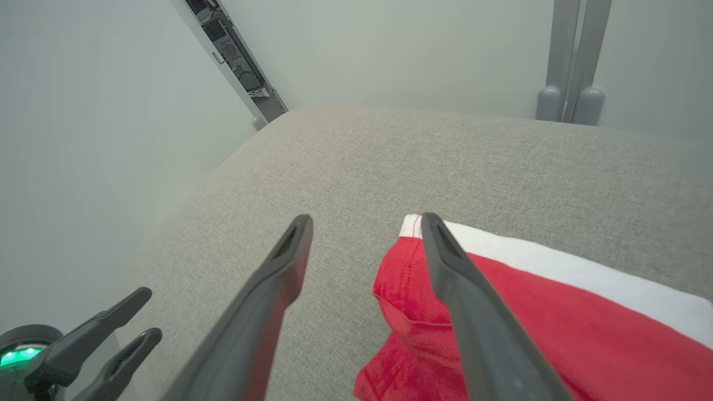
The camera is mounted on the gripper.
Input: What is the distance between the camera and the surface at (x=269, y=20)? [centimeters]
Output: 86.3 cm
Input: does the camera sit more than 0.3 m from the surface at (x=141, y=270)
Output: yes
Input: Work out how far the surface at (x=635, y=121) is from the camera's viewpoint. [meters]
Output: 0.480 m
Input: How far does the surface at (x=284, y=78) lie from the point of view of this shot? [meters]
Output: 1.053 m
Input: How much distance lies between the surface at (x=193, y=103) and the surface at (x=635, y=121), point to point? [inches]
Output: 42.2 in
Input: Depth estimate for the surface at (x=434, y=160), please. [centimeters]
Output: 31.7 cm
